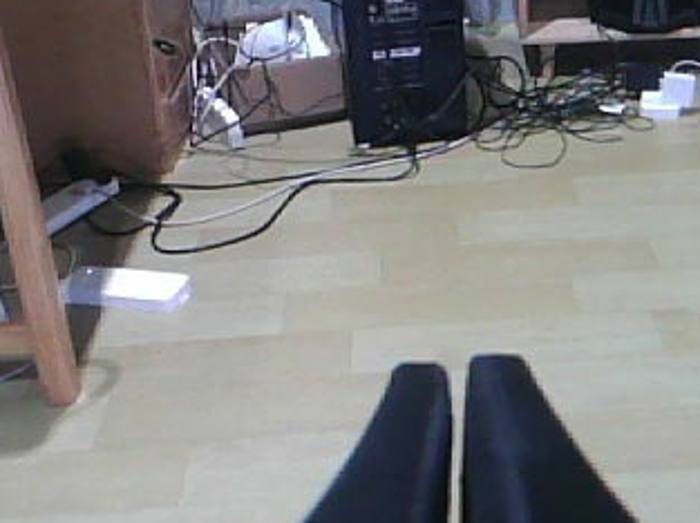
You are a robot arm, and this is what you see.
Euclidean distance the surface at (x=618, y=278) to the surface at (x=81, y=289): 3 feet.
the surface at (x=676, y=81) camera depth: 8 feet.
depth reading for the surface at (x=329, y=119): 8 feet.
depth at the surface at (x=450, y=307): 6 feet.
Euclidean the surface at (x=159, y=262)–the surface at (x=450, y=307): 2 feet.
